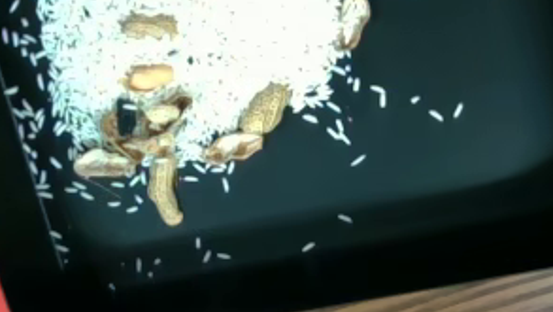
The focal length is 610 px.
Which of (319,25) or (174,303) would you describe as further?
(174,303)

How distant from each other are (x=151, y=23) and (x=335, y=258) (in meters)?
0.13

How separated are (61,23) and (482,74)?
180 mm

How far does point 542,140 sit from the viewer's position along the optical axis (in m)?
0.27

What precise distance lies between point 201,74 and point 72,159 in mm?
73

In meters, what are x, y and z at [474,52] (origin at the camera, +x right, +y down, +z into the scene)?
(0.080, -0.042, 0.261)

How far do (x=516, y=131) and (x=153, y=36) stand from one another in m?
0.16

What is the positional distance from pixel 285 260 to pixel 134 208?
7.4cm

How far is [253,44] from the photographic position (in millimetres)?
258

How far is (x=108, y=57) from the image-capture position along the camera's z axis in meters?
0.26

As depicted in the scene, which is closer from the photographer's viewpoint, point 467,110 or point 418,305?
point 467,110

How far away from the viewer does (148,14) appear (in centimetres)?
25.7

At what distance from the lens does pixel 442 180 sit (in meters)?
0.27

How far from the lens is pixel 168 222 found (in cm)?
28.0

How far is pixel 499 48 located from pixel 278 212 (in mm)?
114

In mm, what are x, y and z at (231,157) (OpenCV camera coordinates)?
(-20, 1, 269)

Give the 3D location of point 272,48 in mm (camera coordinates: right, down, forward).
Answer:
(-2, -45, 257)

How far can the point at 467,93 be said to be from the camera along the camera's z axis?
26.4cm

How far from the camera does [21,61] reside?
266mm

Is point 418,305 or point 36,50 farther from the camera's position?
point 418,305

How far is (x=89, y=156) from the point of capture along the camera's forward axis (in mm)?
269
